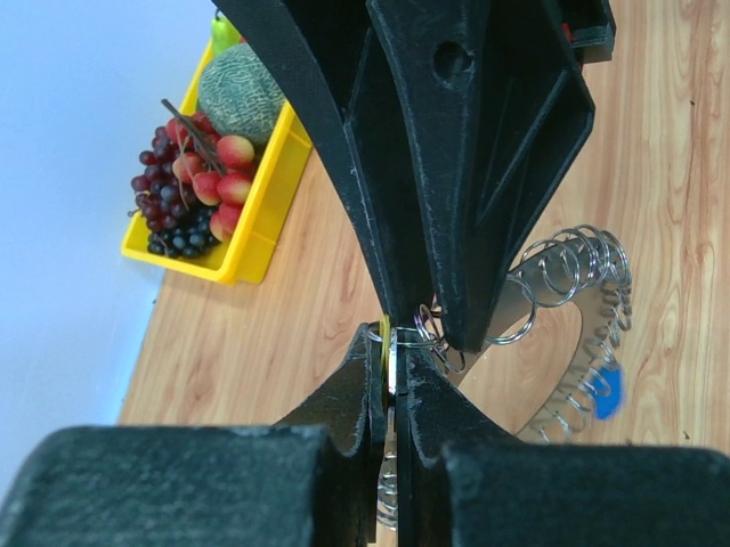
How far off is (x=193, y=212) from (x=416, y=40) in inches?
22.85

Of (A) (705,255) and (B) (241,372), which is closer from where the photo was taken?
(A) (705,255)

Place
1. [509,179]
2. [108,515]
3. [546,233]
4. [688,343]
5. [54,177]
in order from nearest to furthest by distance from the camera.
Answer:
[108,515] → [509,179] → [688,343] → [546,233] → [54,177]

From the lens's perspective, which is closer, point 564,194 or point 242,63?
point 564,194

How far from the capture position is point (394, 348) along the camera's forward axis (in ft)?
0.394

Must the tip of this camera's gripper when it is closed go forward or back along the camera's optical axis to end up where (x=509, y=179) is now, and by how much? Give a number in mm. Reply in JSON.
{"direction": "back", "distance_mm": 22}

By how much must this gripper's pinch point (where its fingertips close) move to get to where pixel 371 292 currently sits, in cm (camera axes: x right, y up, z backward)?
(-0.1, 0.1, -32.9)

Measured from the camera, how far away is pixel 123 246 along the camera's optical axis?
672mm

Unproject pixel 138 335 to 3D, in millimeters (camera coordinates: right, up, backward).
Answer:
(-320, -88, -714)

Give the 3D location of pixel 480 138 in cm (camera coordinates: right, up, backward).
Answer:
(2.9, 3.3, -12.0)

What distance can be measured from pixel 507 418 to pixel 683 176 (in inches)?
8.57

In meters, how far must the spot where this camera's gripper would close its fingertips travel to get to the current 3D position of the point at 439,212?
0.048

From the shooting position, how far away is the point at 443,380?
0.099 metres

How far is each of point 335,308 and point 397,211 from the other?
1.212ft

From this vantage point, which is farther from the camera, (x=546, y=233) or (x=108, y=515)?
(x=546, y=233)

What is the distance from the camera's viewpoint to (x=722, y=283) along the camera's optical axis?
30.4 cm

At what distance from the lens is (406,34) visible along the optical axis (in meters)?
0.095

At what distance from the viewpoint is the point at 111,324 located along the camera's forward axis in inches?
27.02

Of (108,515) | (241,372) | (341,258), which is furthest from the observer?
(241,372)

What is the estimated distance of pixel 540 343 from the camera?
363mm

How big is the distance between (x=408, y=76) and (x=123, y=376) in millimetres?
711

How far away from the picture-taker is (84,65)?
65.8 cm

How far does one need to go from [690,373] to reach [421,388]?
0.285 meters

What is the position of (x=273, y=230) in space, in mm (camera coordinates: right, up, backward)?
(-104, 49, -573)

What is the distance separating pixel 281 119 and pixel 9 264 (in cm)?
36.5

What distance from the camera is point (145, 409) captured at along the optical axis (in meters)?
0.638

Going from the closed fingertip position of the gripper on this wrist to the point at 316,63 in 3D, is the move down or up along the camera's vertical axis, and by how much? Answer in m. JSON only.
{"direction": "up", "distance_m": 0.067}
